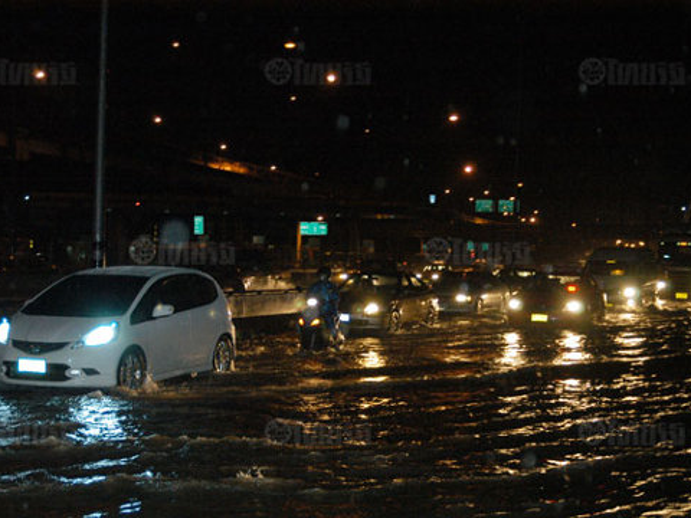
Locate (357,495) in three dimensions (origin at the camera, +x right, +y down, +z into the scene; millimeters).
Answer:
(91, 1775, 7283)

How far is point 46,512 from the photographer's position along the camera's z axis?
6.65 meters

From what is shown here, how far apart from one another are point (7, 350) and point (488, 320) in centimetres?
1950

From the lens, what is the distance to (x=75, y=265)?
40650 millimetres

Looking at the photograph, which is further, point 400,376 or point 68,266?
point 68,266

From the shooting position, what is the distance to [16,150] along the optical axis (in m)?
51.6

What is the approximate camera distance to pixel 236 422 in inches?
411

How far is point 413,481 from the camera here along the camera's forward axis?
7.78 meters

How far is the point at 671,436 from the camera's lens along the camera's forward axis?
10.1m

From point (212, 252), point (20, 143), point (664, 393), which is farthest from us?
point (212, 252)

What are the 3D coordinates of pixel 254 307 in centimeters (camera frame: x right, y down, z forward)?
(-264, 139, 2803)

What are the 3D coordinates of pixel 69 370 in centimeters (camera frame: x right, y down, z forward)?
(-332, 134, 1166)

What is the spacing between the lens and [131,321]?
12.3 m

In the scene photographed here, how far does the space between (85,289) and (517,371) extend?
700 cm

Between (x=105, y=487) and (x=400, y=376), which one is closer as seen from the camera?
(x=105, y=487)

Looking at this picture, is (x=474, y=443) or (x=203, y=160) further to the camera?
(x=203, y=160)

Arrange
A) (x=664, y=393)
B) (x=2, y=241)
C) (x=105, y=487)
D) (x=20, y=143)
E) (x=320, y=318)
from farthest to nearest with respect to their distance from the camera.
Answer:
(x=20, y=143) > (x=2, y=241) > (x=320, y=318) > (x=664, y=393) > (x=105, y=487)

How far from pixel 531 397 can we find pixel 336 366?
430 centimetres

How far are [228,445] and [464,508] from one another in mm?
2907

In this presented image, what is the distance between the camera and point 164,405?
451 inches

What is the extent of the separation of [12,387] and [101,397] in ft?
4.71

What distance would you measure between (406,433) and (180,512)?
369 cm

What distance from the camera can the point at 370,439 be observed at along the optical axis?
31.4 feet
